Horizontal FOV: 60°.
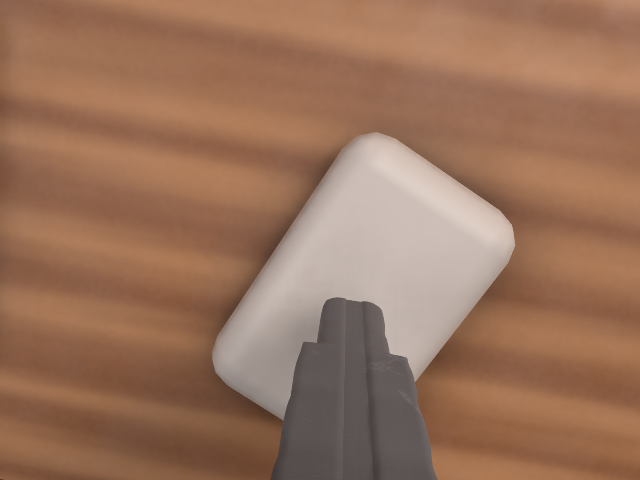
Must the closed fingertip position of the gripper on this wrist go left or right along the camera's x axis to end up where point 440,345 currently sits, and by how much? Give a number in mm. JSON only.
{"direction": "right", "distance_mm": 44}

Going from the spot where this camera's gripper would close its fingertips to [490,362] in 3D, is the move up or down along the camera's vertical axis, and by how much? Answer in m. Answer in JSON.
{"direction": "down", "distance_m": 0.028}

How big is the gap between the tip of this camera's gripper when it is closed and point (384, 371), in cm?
6.0

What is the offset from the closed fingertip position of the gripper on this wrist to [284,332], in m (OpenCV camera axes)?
(-0.027, 0.008, 0.040)

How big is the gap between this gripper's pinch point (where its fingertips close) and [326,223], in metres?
0.051

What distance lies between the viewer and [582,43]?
0.804ft

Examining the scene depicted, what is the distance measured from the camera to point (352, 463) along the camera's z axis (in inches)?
4.17

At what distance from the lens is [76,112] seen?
0.864ft

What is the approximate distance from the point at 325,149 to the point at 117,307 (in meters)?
0.134

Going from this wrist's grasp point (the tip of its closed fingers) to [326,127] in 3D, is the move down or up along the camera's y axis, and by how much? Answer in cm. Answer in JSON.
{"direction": "up", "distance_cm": 8.6}

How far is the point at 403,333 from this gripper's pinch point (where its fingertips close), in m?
0.046

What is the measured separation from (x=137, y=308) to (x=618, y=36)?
10.26 inches

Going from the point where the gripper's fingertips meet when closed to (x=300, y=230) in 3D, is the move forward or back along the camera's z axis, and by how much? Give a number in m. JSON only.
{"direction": "forward", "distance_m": 0.036}

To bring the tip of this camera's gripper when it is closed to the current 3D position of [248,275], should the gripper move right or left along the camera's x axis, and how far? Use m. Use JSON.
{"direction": "left", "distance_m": 0.047}

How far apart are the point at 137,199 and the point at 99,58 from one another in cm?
6.8

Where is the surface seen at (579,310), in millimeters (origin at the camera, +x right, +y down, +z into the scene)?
(127, 35, 271)

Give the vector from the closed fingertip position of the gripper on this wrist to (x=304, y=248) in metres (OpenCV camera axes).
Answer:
(-0.017, -0.030, 0.033)

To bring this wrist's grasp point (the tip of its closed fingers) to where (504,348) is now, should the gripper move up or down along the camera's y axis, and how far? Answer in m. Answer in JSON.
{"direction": "down", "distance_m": 0.021}

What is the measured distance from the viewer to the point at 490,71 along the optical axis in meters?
0.250

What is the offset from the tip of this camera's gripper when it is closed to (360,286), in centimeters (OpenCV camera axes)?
(0.7, -1.3, 3.3)
